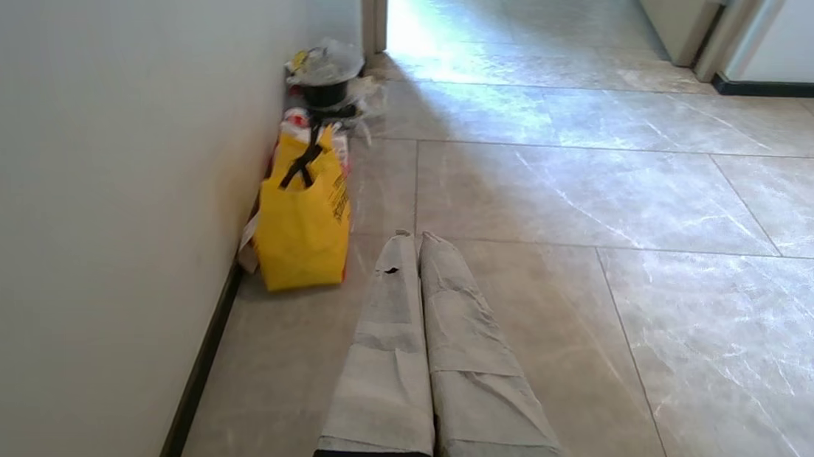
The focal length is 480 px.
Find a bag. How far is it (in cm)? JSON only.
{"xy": [302, 229], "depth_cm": 86.6}
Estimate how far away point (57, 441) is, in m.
0.511
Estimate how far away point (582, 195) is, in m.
1.224
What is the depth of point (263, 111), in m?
1.146
